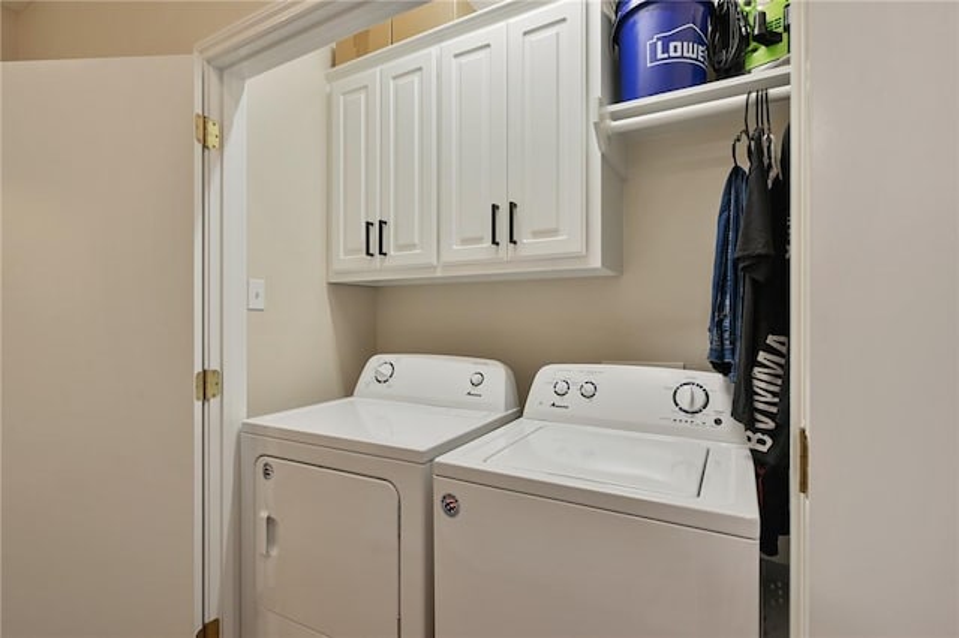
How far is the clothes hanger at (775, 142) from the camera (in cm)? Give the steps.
Opposite edges: (770, 89), (770, 185)
True size ~ 27.6 cm
Size in pixels = 185 - 89 = 96 px
Focal length ~ 470 px
Depth = focal length * true size / size in pixels = 470 * 27.6 / 96 = 135.1 cm
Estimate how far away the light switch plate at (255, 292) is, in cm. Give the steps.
Opposite edges: (256, 278), (256, 310)
True size ~ 12.0 cm
Size in pixels = 310 - 278 = 32 px
Depth = focal length * true size / size in pixels = 470 * 12.0 / 32 = 176.2 cm
